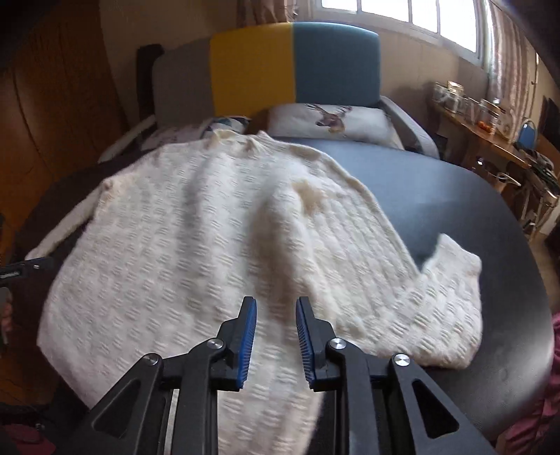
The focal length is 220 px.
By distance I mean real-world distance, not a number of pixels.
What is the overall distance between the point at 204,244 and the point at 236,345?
0.644ft

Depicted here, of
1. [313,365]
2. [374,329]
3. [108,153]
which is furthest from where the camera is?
[108,153]

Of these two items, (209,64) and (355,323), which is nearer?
(355,323)

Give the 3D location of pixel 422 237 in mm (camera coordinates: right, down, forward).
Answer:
(207, -10, 252)

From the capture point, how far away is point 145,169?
1.278 feet

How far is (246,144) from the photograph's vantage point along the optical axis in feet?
1.279

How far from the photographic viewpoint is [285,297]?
20.5cm

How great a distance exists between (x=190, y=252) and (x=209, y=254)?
2.7cm

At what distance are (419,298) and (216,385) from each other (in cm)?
22.4

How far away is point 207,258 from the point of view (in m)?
0.243

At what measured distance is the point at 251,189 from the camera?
0.322m

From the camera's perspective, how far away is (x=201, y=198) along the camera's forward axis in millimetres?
315

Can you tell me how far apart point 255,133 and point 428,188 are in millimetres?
808

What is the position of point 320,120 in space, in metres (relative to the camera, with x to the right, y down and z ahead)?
(0.165, -0.446, 0.676)

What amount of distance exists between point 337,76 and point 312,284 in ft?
3.040

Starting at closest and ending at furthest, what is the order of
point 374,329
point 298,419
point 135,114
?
point 298,419 → point 374,329 → point 135,114

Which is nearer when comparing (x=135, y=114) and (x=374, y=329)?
(x=374, y=329)

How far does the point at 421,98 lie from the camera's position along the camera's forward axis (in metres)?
0.826

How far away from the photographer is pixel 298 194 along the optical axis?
0.971ft

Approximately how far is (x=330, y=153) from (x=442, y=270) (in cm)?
30.0

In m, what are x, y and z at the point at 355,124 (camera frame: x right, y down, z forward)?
(0.290, -0.434, 0.654)

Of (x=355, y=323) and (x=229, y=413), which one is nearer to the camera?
(x=229, y=413)

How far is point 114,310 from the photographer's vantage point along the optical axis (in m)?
0.202
